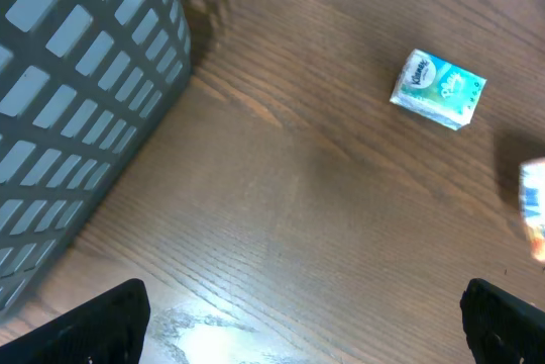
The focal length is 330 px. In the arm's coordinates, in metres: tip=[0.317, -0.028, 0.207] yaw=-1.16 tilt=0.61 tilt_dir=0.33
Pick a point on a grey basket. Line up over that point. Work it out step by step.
Grey basket: pixel (83, 61)
Where the gripper would land: (287, 254)
Error right in the picture ≈ -0.116 m
Error up in the picture ≈ 0.110 m
Picture right, in the arm's axes = (cos(yaw), sin(yaw)) = (cos(-1.16), sin(-1.16)) = (0.399, -0.917)
Picture up, in the arm's axes = (-sin(yaw), cos(yaw)) = (0.917, 0.399)
Move = error right × picture right + error up × picture up = -0.116 × (0.399, -0.917) + 0.110 × (0.917, 0.399) = (0.055, 0.150) m
New position = tip + move = (0.317, -0.028) + (0.055, 0.150) = (0.372, 0.122) m
Length of the move = √(0.055² + 0.150²) = 0.160 m
Already lined up (within 0.02 m)? 0.160 ≥ 0.02, so no
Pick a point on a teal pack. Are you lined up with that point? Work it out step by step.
Teal pack: pixel (437, 90)
Where the gripper would land: (287, 254)
Error right in the picture ≈ 0.137 m
Error up in the picture ≈ 0.152 m
Picture right, in the arm's axes = (cos(yaw), sin(yaw)) = (cos(-1.16), sin(-1.16)) = (0.399, -0.917)
Picture up, in the arm's axes = (-sin(yaw), cos(yaw)) = (0.917, 0.399)
Move = error right × picture right + error up × picture up = 0.137 × (0.399, -0.917) + 0.152 × (0.917, 0.399) = (0.194, -0.065) m
New position = tip + move = (0.317, -0.028) + (0.194, -0.065) = (0.511, -0.093) m
Length of the move = √(0.194² + (-0.065)²) = 0.205 m
Lined up (within 0.02 m)? 0.205 ≥ 0.02, so no
